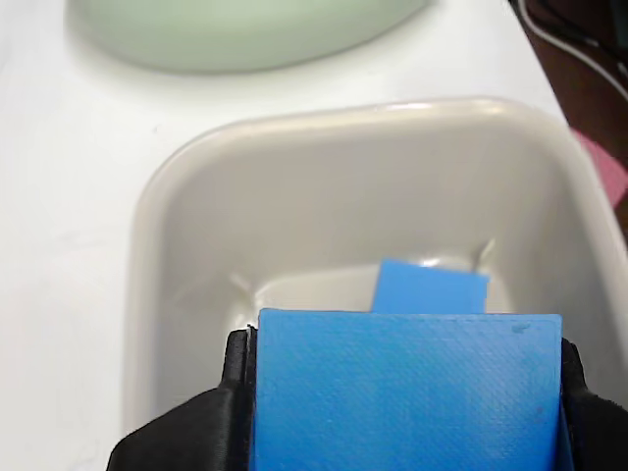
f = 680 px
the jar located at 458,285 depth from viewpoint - Not in this picture
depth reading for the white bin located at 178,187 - 26.0 cm
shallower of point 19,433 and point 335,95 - Point 19,433
